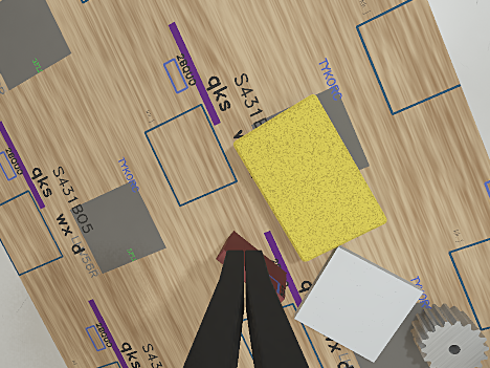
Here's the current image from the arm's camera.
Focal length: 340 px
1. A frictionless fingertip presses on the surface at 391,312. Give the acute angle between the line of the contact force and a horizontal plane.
90 deg.
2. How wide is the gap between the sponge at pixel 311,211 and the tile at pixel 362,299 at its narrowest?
0.8 cm.
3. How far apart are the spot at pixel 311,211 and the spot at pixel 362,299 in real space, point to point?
8.4 cm.
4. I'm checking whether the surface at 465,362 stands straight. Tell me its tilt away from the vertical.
90 deg.
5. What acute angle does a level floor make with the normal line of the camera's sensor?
76 deg.
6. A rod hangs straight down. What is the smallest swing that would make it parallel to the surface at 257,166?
90 deg.
